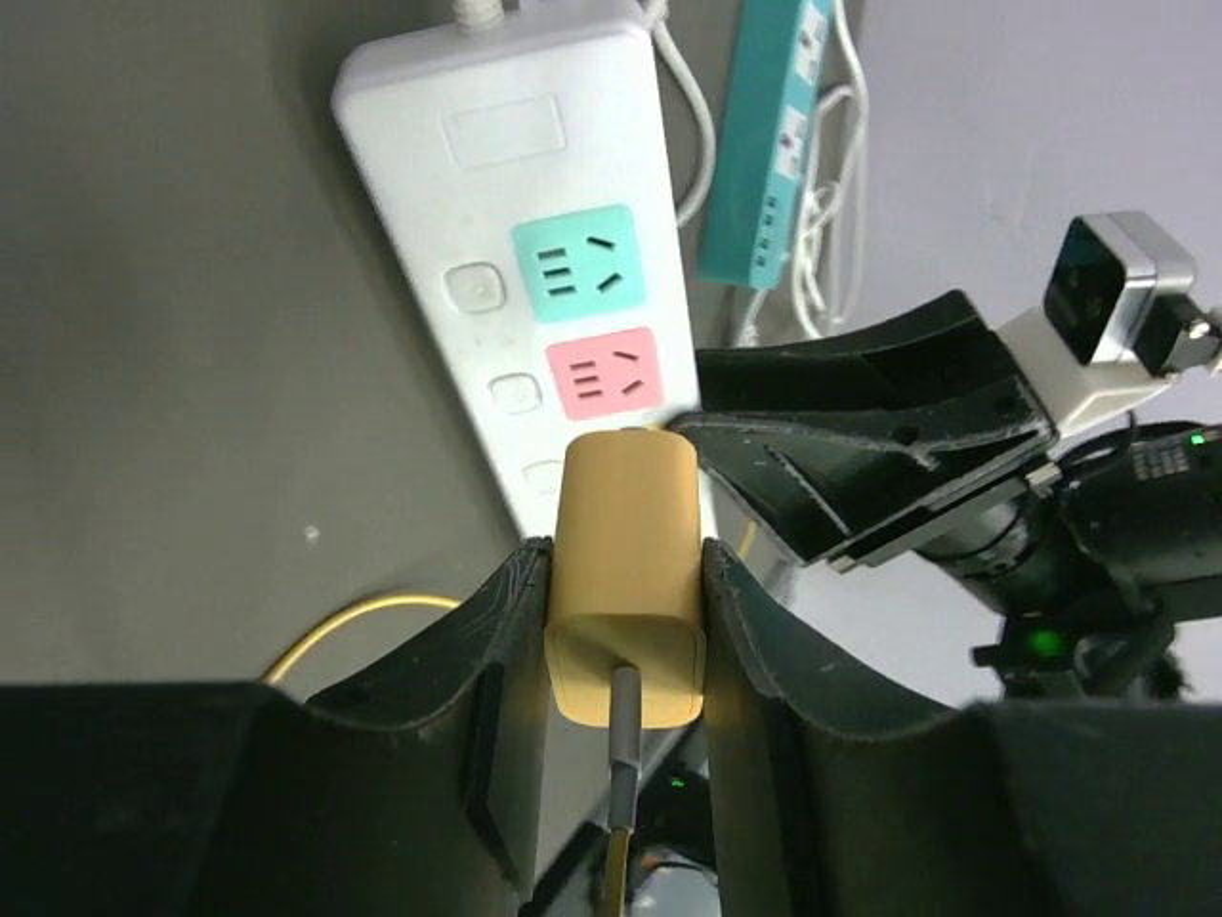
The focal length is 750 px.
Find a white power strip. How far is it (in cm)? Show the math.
Location: (516, 211)
Edges: (420, 306), (673, 194)
Size in pixels = √((673 - 420)² + (306 - 194)²) = 277 px
Physical size ≈ 8.0 cm
Depth = focal length × physical size / size in pixels = 750 × 8.0 / 277 = 21.7 cm
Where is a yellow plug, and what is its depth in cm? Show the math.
Location: (627, 593)
Edges: (548, 673), (703, 673)
Size in pixels = 703 - 548 = 155 px
Physical size ≈ 2.7 cm
Depth = focal length × physical size / size in pixels = 750 × 2.7 / 155 = 13.1 cm
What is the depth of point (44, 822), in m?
0.031
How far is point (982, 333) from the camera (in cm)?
28.1
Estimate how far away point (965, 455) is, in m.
0.255
